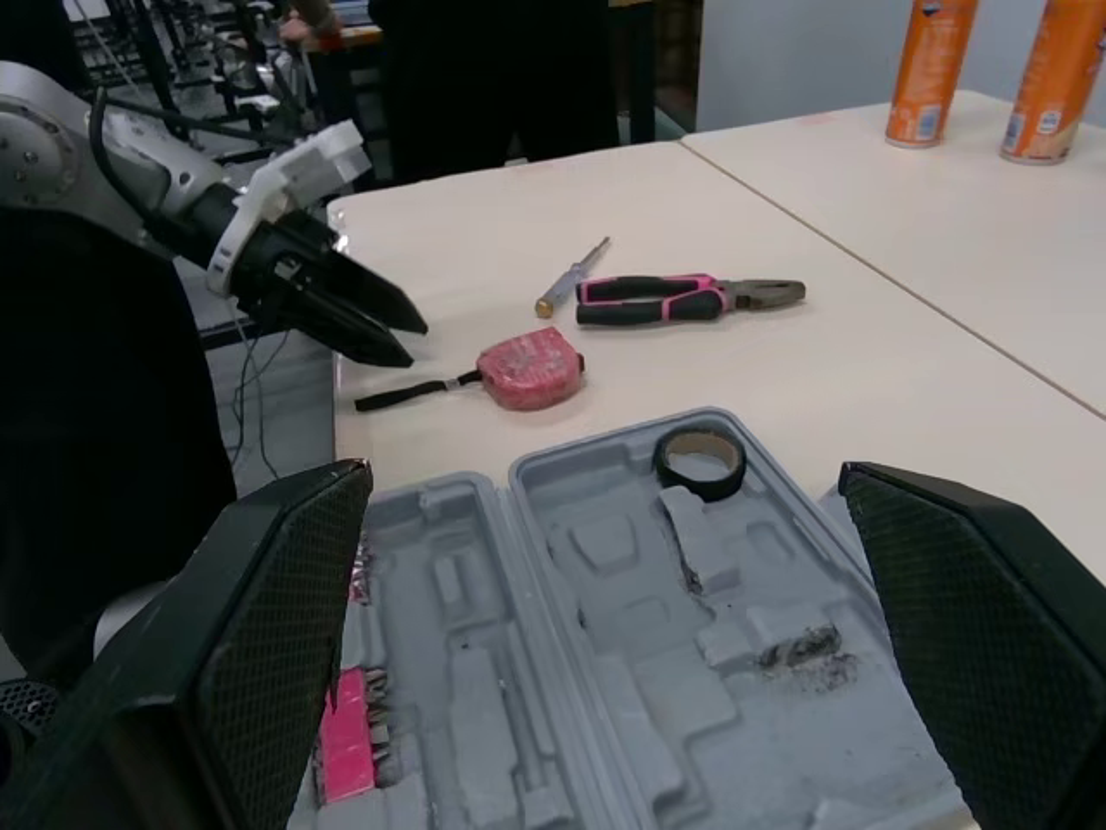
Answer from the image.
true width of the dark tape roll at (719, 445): 4.2 centimeters.
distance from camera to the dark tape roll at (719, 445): 33.4 centimeters.
